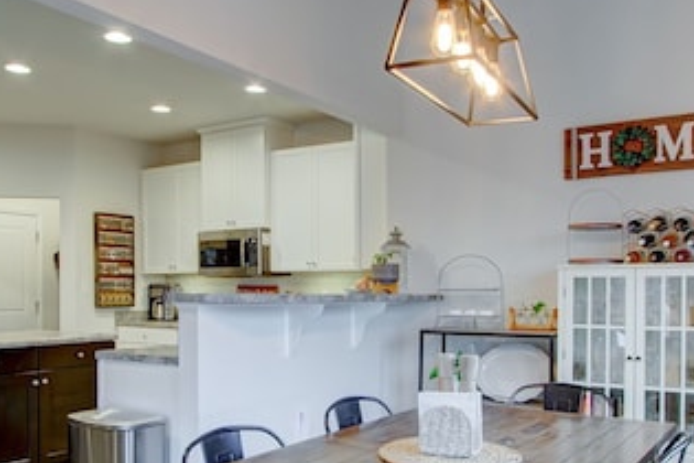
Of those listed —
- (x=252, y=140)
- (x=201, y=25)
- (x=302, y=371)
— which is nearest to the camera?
(x=201, y=25)

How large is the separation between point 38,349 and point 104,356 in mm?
1146

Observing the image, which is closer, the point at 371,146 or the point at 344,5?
the point at 344,5

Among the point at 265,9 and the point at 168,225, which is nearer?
the point at 265,9

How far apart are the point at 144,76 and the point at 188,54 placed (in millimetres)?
1969

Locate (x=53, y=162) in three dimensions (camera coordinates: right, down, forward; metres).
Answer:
(-2.69, -0.62, 6.34)

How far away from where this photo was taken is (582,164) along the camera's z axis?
4.26m

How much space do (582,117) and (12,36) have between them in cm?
347

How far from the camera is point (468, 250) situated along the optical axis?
184 inches

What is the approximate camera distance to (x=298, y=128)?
20.4 ft

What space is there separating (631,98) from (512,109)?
0.78 meters

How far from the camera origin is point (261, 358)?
3.41 metres

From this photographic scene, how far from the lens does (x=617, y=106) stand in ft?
13.7

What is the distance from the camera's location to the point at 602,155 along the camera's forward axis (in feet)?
13.7

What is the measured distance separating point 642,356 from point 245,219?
350cm

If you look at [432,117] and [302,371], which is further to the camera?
[432,117]

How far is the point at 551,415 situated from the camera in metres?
2.81

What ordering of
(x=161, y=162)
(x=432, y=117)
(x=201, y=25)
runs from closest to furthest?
(x=201, y=25), (x=432, y=117), (x=161, y=162)

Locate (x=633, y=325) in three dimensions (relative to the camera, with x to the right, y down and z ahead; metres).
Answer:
(1.59, 0.52, 3.70)

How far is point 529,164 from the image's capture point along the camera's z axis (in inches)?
176

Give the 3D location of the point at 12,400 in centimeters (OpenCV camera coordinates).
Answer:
(-211, 107, 425)

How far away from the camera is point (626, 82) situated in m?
4.16

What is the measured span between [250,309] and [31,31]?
2.14 m
